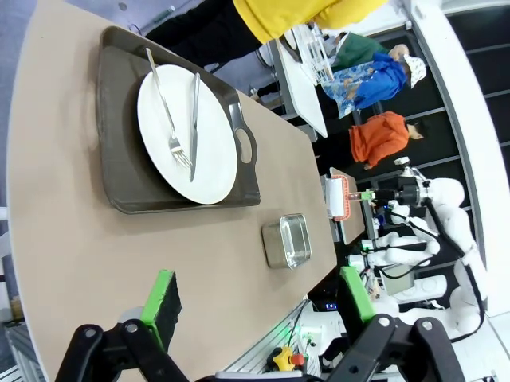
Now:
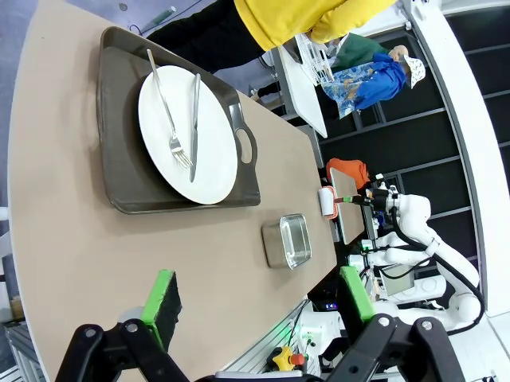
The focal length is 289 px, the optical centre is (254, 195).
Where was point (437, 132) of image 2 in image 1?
[437, 132]
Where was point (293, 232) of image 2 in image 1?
[293, 232]
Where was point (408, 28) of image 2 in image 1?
[408, 27]
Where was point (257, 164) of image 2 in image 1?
[257, 163]
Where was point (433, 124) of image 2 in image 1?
[432, 124]
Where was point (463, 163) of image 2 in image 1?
[463, 163]
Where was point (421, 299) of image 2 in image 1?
[421, 299]
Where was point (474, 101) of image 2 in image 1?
[475, 100]
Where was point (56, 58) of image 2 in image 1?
[55, 58]
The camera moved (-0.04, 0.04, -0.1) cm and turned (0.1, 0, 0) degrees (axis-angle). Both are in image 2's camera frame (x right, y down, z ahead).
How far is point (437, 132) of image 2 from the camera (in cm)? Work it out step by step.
In image 1: (437, 132)
Lens distortion: too large to triangulate
Depth by eye ≈ 376.4 cm
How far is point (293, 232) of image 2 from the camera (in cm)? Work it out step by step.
In image 1: (293, 232)
Lens distortion: small
With the camera's turn undone = (293, 232) rotated by (-0.1, 0, 0) degrees = (293, 233)
Shift in y = 233 − 232 = 1 px, too small to triangulate
Depth by eye ≈ 75.8 cm
